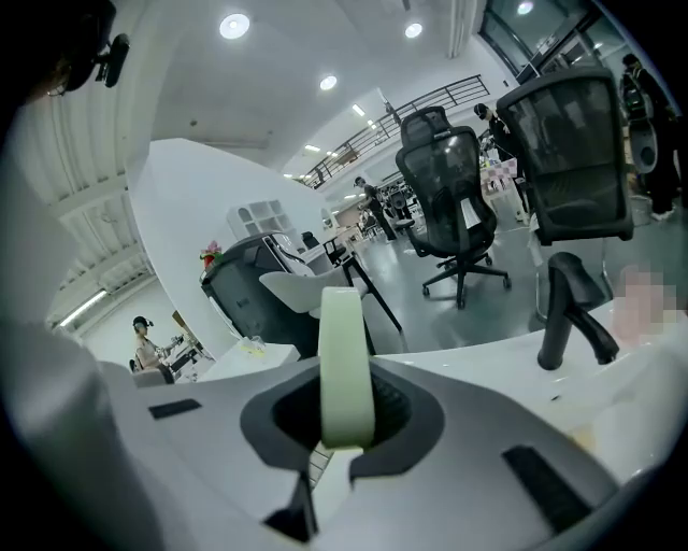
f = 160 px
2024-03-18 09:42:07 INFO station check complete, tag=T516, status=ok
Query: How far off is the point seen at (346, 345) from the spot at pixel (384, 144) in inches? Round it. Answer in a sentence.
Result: The real-world distance between the spot at pixel (384, 144) and the point seen at (346, 345) is approximately 239 inches.
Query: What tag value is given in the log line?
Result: The tag value in the log line is T516.
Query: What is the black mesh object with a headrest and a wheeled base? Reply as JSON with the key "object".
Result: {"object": "office chair"}
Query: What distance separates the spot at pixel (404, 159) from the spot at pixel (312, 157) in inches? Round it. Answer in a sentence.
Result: Taking depth into account, the spot at pixel (404, 159) and the spot at pixel (312, 157) are 275 inches apart.
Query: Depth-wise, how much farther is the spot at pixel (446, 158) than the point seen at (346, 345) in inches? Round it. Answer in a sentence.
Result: Relative to the camera, the spot at pixel (446, 158) is deeper than the point seen at (346, 345) by 23 inches.
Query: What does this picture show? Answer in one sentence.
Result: It shows a fisheye view of an office-like room with chairs and people, seen past a grey gripper-like device with a pale green upright piece in front.
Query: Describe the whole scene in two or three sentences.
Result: A wide fisheye view shows a bright indoor workspace with white walls, ceiling lights and a railing along an upper level. Black mesh office chairs stand on a grey floor, and several people are in the background. In the foreground, a pale green object stands upright in the dark opening of a grey device, next to a white surface.
